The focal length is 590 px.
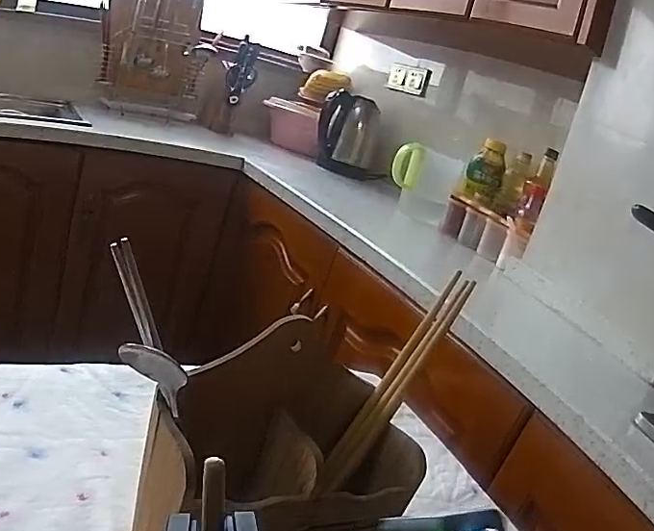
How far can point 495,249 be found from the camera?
1135 mm

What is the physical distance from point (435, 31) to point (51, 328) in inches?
47.92

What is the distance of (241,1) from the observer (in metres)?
1.896

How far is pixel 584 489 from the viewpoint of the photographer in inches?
22.01

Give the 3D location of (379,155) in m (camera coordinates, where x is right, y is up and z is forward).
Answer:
(0.166, 0.338, 1.809)

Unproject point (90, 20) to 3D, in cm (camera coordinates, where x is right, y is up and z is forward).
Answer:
(-63.2, 73.5, 152.8)

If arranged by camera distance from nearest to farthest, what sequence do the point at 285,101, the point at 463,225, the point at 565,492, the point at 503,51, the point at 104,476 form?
the point at 104,476 → the point at 565,492 → the point at 463,225 → the point at 503,51 → the point at 285,101

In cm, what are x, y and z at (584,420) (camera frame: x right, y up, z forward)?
(27.3, -14.6, 56.7)

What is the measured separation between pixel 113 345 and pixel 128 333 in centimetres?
4.8

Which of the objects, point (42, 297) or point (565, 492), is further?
point (42, 297)

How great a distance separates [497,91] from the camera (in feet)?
4.833

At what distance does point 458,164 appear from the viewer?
4.225 feet

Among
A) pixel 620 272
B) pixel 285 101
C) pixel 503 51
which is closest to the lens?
pixel 620 272

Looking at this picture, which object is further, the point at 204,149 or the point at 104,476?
the point at 204,149

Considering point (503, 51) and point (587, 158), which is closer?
point (587, 158)

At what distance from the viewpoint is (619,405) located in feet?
2.132

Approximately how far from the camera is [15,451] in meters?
0.387

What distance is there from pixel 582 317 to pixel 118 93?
1249 mm

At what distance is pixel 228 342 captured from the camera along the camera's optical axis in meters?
1.316

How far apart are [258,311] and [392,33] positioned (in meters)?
1.077

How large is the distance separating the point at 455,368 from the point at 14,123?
0.943 meters

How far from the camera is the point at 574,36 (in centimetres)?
93.5

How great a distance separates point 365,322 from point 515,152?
74.1cm
